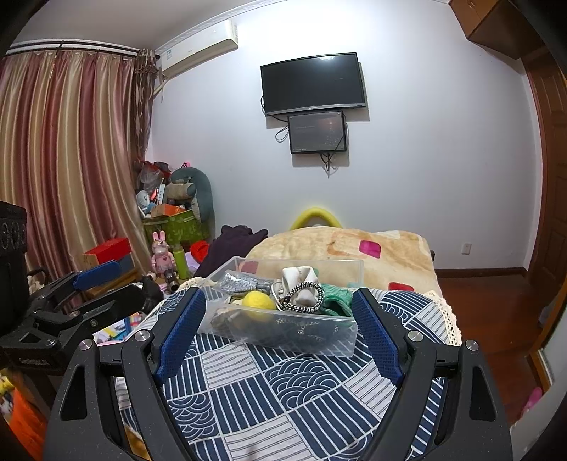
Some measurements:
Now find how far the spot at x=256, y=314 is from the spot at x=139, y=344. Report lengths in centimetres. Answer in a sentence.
They're about 20.7 centimetres apart.

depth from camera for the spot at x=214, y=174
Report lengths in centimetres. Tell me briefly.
179.5 centimetres or so.

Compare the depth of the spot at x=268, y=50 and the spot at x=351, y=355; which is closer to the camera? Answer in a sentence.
Pretty sure it's the spot at x=351, y=355.

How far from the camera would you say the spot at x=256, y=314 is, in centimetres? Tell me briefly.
Approximately 26.1 centimetres.

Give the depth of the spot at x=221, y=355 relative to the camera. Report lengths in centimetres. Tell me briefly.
Roughly 27.5 centimetres.

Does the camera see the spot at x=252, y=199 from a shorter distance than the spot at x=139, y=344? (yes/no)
No.

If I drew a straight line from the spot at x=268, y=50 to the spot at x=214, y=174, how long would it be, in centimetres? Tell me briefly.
~117.0 centimetres

